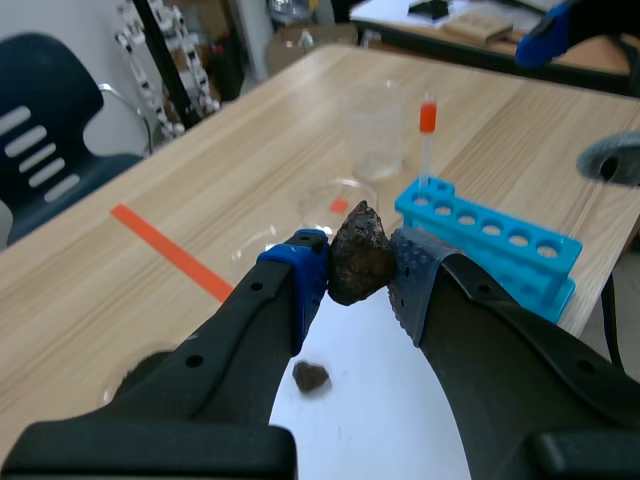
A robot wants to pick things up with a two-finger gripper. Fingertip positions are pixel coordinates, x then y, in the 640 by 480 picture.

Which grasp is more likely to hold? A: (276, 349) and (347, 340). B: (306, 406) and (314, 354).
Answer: B

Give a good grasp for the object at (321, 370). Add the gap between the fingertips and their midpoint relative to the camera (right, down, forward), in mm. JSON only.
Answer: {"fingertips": [[311, 405], [314, 356]], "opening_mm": 42, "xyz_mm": [-8, 109, 322]}

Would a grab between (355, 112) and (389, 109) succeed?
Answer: No

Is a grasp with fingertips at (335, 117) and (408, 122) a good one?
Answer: Yes

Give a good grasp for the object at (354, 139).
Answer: [[335, 118], [409, 116]]

